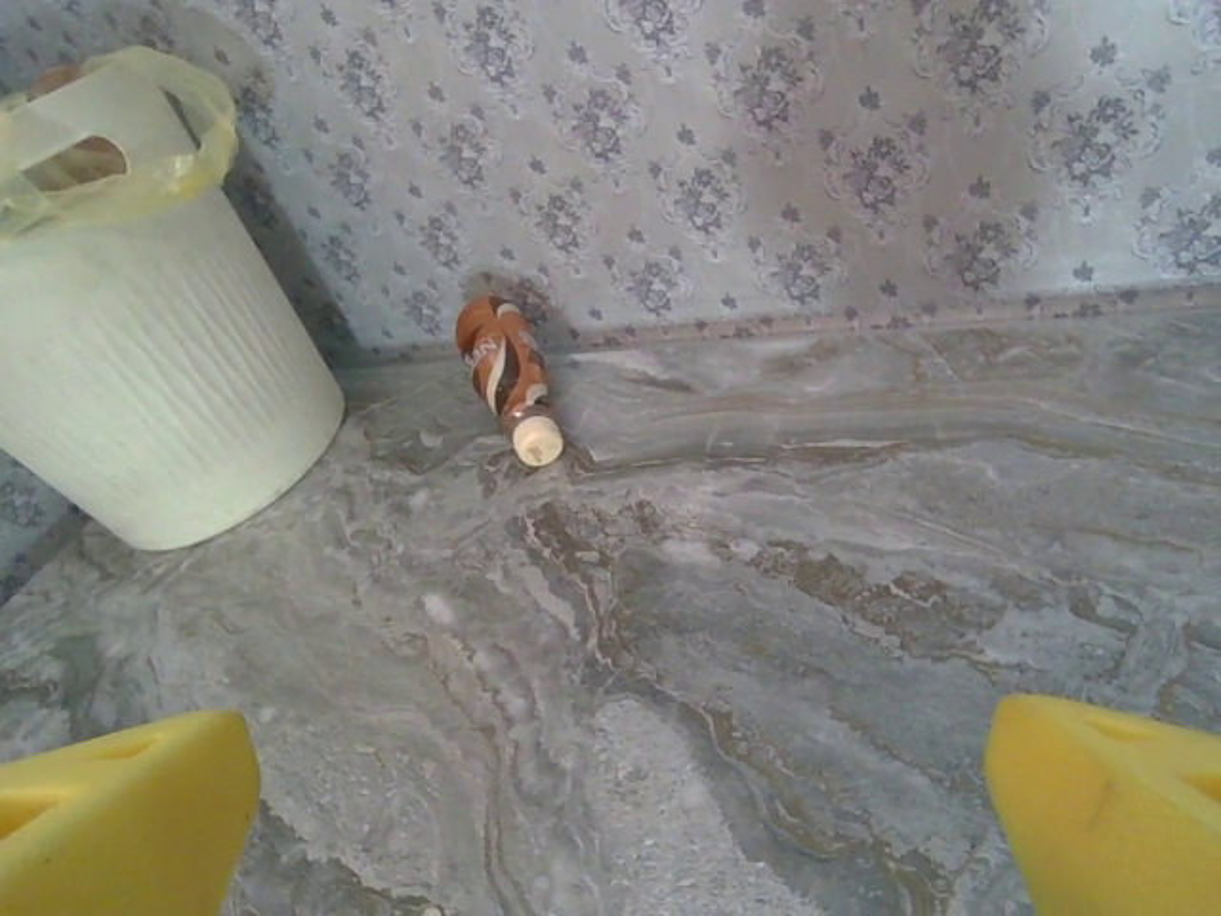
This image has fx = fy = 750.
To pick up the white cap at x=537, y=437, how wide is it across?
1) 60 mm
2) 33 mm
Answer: 2
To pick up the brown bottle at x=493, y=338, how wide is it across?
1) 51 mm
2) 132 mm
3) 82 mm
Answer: 1
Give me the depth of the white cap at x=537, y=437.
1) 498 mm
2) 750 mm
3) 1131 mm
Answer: 1
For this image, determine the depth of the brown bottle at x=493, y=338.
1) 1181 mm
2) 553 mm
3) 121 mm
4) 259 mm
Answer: 2
